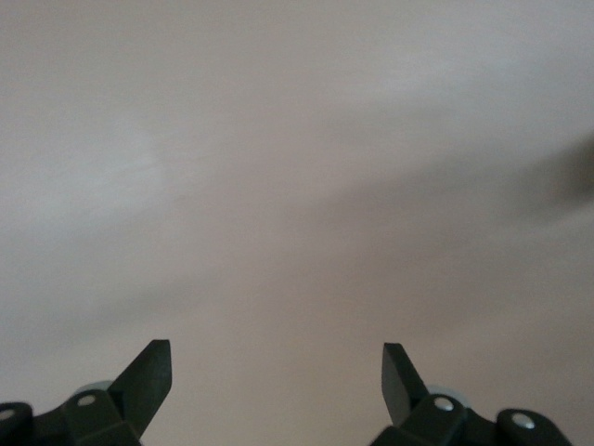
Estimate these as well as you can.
depth of point (124, 363): 17.3 inches
deeper of point (86, 396) and point (116, 37): Point (116, 37)
lens-to-point (539, 18) distance: 15.3 inches
camera depth of point (216, 75): 14.8 inches
